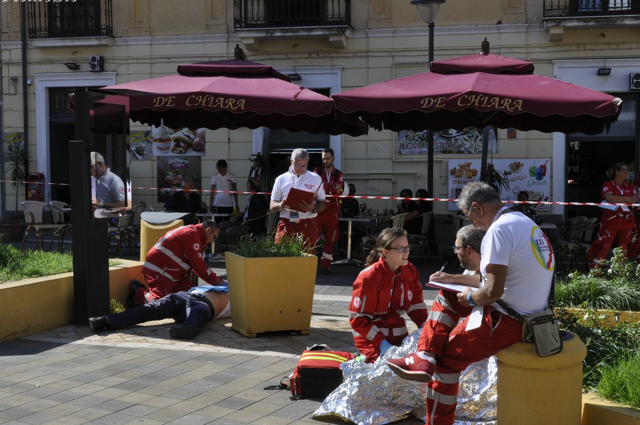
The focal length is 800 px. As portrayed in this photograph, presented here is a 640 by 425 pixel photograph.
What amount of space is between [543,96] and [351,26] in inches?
335

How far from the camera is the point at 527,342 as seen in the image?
4.75 meters

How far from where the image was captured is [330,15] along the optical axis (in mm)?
17977

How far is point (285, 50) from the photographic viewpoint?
1821 centimetres

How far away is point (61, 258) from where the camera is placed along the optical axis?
9.58 meters

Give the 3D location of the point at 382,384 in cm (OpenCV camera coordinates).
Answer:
(44, 121, 556)

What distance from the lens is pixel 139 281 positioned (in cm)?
938

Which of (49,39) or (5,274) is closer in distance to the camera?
(5,274)

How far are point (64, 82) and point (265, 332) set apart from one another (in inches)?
534

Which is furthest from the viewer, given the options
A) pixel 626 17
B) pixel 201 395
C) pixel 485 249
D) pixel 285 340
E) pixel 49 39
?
pixel 49 39

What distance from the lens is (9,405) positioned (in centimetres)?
585

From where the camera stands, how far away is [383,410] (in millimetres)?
5566

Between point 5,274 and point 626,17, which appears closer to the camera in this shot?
point 5,274

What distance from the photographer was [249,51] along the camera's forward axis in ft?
60.5

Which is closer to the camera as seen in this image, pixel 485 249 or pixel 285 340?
pixel 485 249

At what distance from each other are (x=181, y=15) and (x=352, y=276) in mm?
9354

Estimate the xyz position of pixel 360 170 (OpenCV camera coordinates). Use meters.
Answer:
(0.90, -0.92, 17.79)

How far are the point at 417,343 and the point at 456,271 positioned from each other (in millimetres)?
6980

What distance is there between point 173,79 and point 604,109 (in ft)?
19.9

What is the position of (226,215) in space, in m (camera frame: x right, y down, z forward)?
(-1.80, 0.07, 15.41)

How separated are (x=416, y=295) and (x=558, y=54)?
1189cm

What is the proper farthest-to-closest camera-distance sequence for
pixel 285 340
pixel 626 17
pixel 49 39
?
pixel 49 39
pixel 626 17
pixel 285 340

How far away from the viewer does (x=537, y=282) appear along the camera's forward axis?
15.5ft
